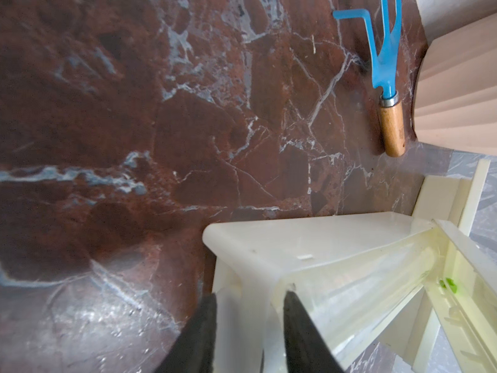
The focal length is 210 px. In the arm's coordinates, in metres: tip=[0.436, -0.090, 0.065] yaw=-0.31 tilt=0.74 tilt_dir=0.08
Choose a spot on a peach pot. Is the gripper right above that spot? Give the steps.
Peach pot: at (484, 97)
Going straight down, the gripper lands at: (249, 303)
Offset right in the image ≈ 0.341 m
Offset up in the image ≈ 0.115 m
Image right, in the arm's axes = (cos(yaw), sin(yaw)) = (cos(-0.31), sin(-0.31)) = (0.952, -0.305)
Image up, in the arm's axes = (-sin(yaw), cos(yaw)) = (0.305, 0.952)
Move = offset right × image right + offset up × image up = 0.341 × (0.952, -0.305) + 0.115 × (0.305, 0.952) = (0.360, 0.005) m
Goal = tip + move = (0.436, -0.090) + (0.360, 0.005) = (0.796, -0.085) m
Distance to move = √(0.360² + 0.005²) = 0.360 m
Lined up (within 0.02 m)? 0.360 ≥ 0.02, so no
